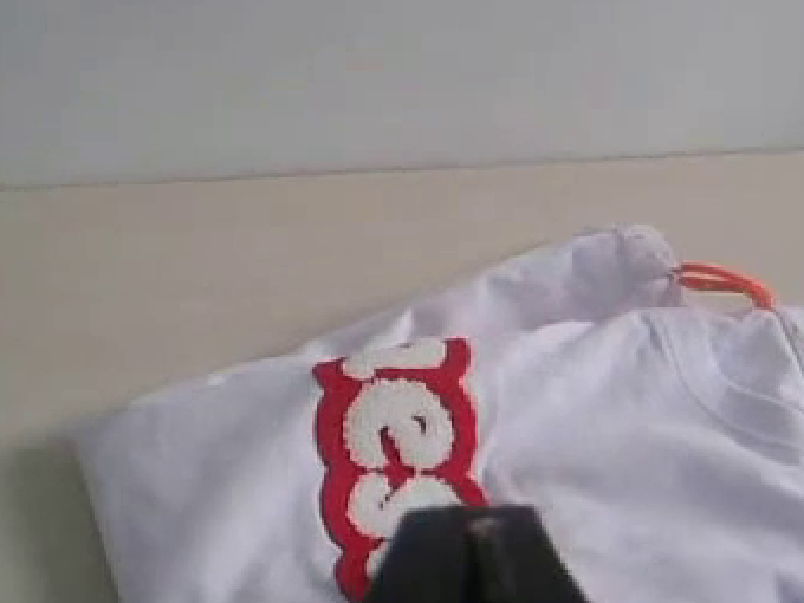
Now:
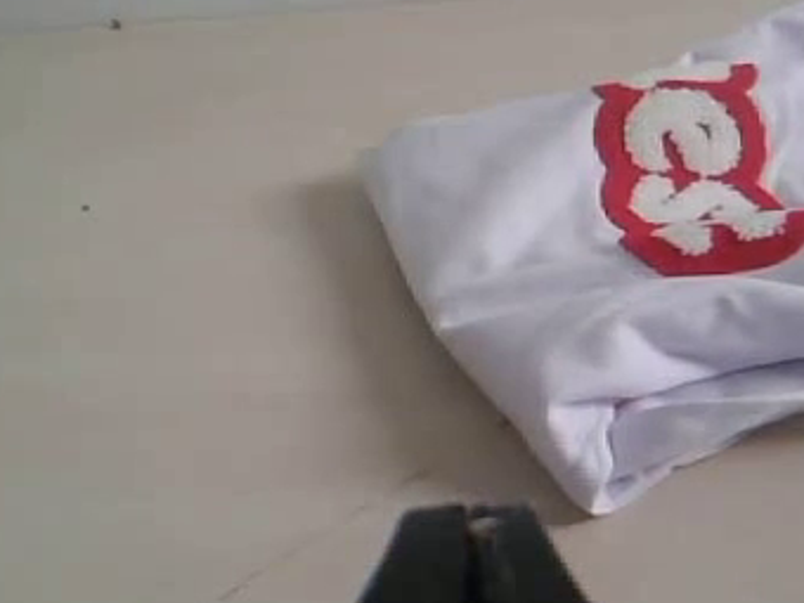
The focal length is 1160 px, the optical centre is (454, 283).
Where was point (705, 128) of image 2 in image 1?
[420, 421]
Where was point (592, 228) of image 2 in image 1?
[310, 548]
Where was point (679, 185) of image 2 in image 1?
[395, 483]
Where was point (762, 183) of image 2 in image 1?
[472, 474]
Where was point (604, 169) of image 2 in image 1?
[323, 468]
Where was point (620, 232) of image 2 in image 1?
[337, 552]
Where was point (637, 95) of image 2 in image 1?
[356, 387]
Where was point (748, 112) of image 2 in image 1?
[460, 401]
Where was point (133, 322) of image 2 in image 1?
out of view
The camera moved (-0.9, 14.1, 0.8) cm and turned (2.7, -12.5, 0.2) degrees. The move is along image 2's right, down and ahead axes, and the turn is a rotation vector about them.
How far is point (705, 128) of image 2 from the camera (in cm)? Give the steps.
Same point in image 1: (420, 421)
Lens distortion: small
Corrected for the turn = (420, 421) rotated by (-2.7, 12.5, -0.2) degrees = (677, 480)
Shift in y = 480 − 128 = 352 px
Pixels from centre = 480 − 283 = 197 px
Depth = (focal length × move down − pixels from centre × move ahead) ÷ shift = (1160 × 14.1 − 197 × 0.8) ÷ 352 = (16356 − 157.6) ÷ 352 = 16198.4 ÷ 352 = 46.0 cm
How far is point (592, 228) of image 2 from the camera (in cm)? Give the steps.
Same point in image 1: (310, 548)
Lens distortion: small
Corrected for the turn = (310, 548) rotated by (-2.7, 12.5, -0.2) degrees = (565, 606)
Shift in y = 606 − 228 = 378 px
Pixels from centre = 606 − 283 = 323 px
Depth = (focal length × move down − pixels from centre × move ahead) ÷ shift = (1160 × 14.1 − 323 × 0.8) ÷ 378 = (16356 − 258.4) ÷ 378 = 16097.6 ÷ 378 = 42.6 cm
